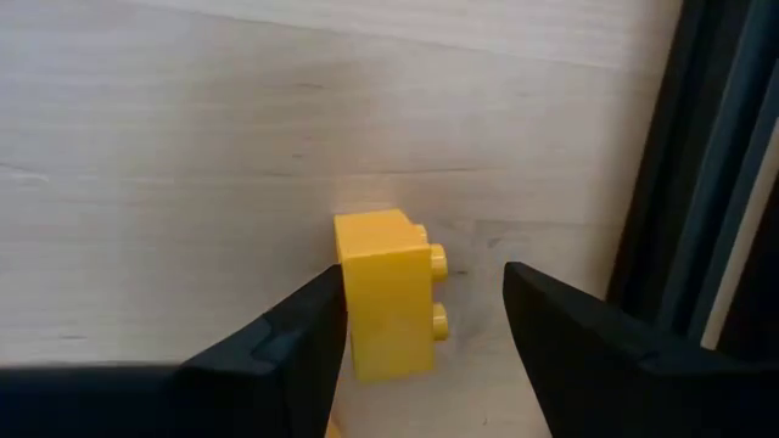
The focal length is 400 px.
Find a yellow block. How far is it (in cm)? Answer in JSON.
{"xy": [387, 292], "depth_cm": 9.2}
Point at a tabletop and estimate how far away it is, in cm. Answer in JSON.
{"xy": [184, 135], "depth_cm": 10.1}
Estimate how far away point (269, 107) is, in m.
0.103
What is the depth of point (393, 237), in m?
0.096
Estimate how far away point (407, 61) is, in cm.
10.6
